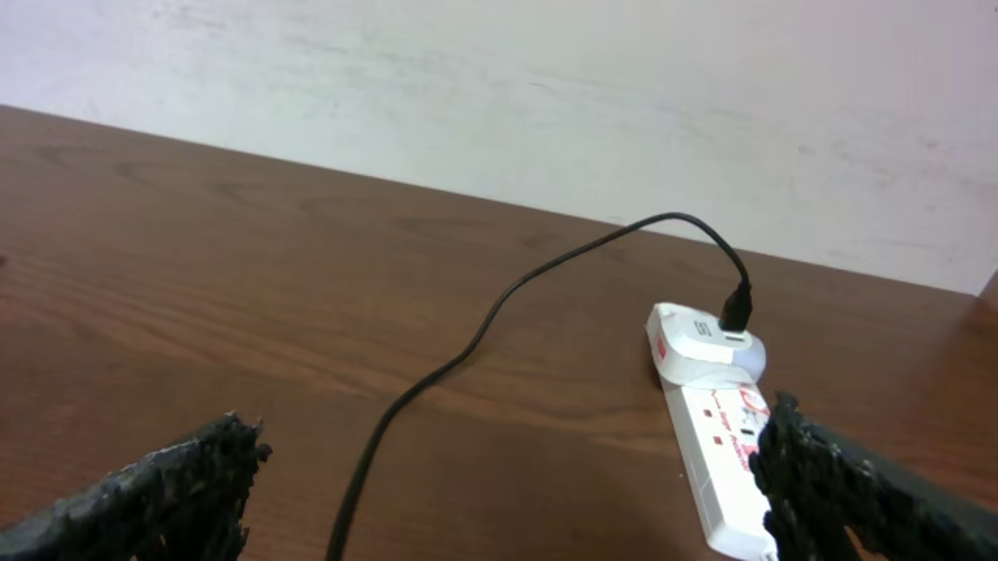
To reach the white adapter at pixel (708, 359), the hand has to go right.
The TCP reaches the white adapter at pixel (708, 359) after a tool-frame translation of 13.8 cm right, 11.3 cm down and 20.5 cm forward.
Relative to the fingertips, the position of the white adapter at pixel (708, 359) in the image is higher.
